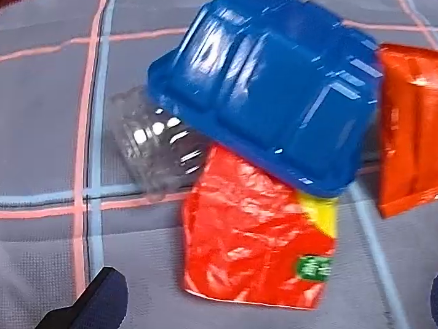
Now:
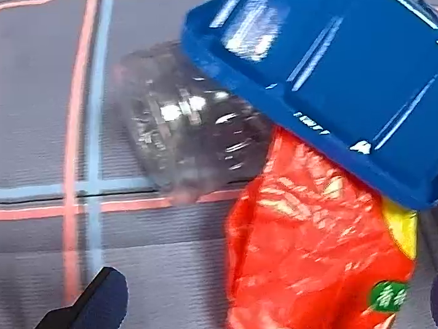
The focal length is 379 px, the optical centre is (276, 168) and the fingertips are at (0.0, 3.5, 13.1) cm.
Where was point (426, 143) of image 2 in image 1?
[323, 145]
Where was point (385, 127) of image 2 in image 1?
[290, 134]
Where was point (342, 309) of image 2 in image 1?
[271, 275]
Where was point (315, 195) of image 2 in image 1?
[241, 187]
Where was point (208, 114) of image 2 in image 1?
[165, 136]
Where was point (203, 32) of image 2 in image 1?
[161, 77]
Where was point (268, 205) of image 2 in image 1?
[207, 195]
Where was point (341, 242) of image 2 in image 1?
[263, 221]
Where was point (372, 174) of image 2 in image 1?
[283, 171]
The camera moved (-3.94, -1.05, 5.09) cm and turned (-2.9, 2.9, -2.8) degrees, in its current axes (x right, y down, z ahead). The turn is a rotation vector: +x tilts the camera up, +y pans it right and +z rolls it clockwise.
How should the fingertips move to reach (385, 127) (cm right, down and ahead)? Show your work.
Same point in image 1: (290, 134)
Lens distortion: small
Corrected for the turn = (290, 134) rotated by (2.9, -2.9, 2.8) degrees = (273, 115)
Shift in x = 273 − 385 = -112 px
Pixels from centre = 273 − 276 = -3 px
Depth = (focal length × move right − pixels from centre × move ahead) ÷ shift = (379 × (-3.94) − (-3) × 5.09) ÷ (-112) = (-1493.26 − (-15.27)) ÷ (-112) = -1477.99 ÷ (-112) = 13.2 cm
Right of the camera ≈ 3.9 cm
Down from the camera ≈ -1.5 cm
Offset = (right, down, depth) − fingertips = (3.9, -1.5, 13.2) − (0.0, 3.5, 13.1) = (3.9, -5.0, 0.1) cm
Between the fingers? no
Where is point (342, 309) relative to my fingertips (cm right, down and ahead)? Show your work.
Same point in image 1: (271, 275)
Lens distortion: large, but it mostly cancels out here
Corrected for the turn = (271, 275) rotated by (2.9, -2.9, 2.8) degrees = (247, 254)
Shift in x = 247 − 342 = -95 px
Pixels from centre = 247 − 276 = -29 px
Depth = (focal length × move right − pixels from centre × move ahead) ÷ shift = (379 × (-3.94) − (-29) × 5.09) ÷ (-95) = (-1493.26 − (-147.61)) ÷ (-95) = -1345.65 ÷ (-95) = 14.2 cm
Right of the camera ≈ 2.6 cm
Down from the camera ≈ 5.6 cm
Offset = (right, down, depth) − fingertips = (2.6, 5.6, 14.2) − (0.0, 3.5, 13.1) = (2.6, 2.1, 1.1) cm
Between the fingers? no
